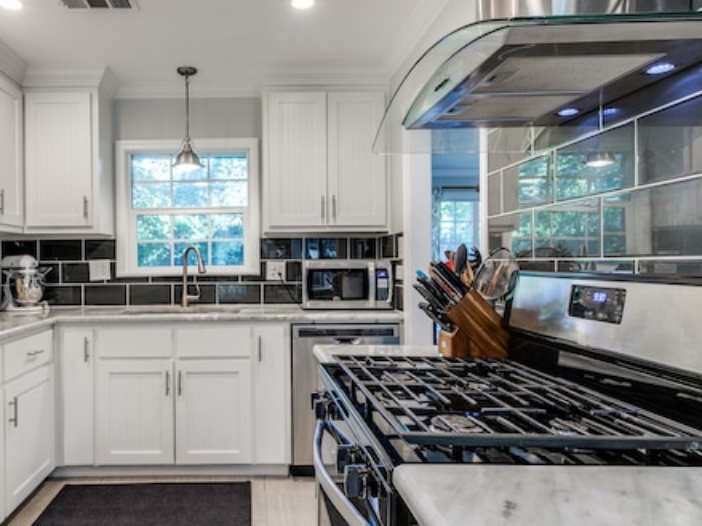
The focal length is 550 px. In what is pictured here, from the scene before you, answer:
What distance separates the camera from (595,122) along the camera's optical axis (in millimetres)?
1380

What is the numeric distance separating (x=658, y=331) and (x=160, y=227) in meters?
3.20

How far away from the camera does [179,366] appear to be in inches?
118

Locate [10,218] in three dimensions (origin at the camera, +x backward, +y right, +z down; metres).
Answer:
(-2.88, -1.91, -0.25)

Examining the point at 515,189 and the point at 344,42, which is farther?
the point at 344,42

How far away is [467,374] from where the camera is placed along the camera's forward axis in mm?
1342

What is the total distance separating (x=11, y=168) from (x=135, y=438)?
1.68 m

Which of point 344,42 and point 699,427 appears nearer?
point 699,427

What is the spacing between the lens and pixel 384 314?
124 inches

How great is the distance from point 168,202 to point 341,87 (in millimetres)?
1396

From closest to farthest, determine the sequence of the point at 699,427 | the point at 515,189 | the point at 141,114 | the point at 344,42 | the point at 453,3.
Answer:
the point at 699,427
the point at 515,189
the point at 453,3
the point at 344,42
the point at 141,114

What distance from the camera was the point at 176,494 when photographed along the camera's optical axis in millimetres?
2807

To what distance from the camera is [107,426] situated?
2949 mm

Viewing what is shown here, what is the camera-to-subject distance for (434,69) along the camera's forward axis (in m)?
1.12

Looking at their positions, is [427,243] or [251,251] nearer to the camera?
[427,243]

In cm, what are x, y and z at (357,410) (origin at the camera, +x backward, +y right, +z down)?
(-109, 1, 29)

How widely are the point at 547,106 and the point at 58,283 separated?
3.22 meters

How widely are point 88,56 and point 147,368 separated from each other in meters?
1.80

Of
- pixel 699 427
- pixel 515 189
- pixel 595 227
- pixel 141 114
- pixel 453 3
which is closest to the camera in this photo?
pixel 699 427

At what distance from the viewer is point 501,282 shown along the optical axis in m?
1.72

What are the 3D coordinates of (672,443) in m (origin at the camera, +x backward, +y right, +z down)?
(-0.83, 0.44, 0.25)

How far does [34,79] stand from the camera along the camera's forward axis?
3039mm

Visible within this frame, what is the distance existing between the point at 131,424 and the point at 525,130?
8.28ft
